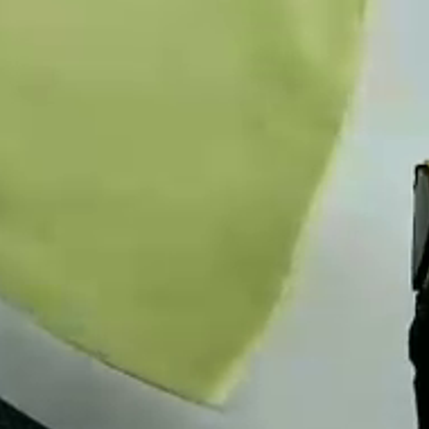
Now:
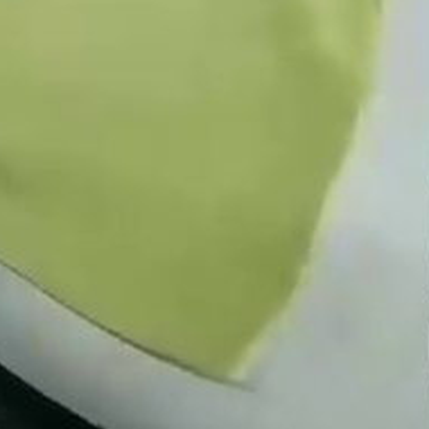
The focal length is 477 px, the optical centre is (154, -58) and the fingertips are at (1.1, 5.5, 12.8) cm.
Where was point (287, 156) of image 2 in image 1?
[268, 167]
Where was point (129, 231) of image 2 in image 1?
[111, 251]
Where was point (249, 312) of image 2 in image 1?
[231, 331]
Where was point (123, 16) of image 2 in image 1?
[98, 23]
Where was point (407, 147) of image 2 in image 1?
[390, 154]
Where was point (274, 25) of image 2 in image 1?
[256, 28]
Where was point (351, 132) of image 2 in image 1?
[335, 139]
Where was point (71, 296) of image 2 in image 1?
[57, 321]
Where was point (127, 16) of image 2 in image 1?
[103, 23]
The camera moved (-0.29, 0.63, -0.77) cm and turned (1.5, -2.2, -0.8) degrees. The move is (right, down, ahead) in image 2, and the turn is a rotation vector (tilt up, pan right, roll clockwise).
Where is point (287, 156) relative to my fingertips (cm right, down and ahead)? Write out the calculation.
In image 1: (268, 167)
Lens distortion: large, but it mostly cancels out here
Corrected for the turn = (268, 167) rotated by (-1.5, 2.2, 0.8) degrees = (286, 187)
Shift in y = 187 - 156 = 31 px
Pixels from centre = 187 - (-58) = 245 px
Depth = (focal length * move down - pixels from centre * move ahead) / shift = (477 * 0.63 - 245 * (-0.77)) / 31 = (300.51 - (-188.65)) / 31 = 489.16 / 31 = 15.8 cm
Right of the camera ≈ 4.9 cm
Down from the camera ≈ 7.9 cm
Offset = (right, down, depth) - fingertips = (4.9, 7.9, 15.8) - (1.1, 5.5, 12.8) = (3.8, 2.4, 3.0) cm
Between the fingers? no
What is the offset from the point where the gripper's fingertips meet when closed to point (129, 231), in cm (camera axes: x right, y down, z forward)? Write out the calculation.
In image 1: (111, 251)
Lens distortion: too large to triangulate
Estimated depth ≈ 15.1 cm
Right of the camera ≈ -0.9 cm
Down from the camera ≈ 10.6 cm
Offset = (right, down, depth) - fingertips = (-0.9, 10.6, 15.1) - (1.1, 5.5, 12.8) = (-2.0, 5.1, 2.3) cm
Between the fingers? no
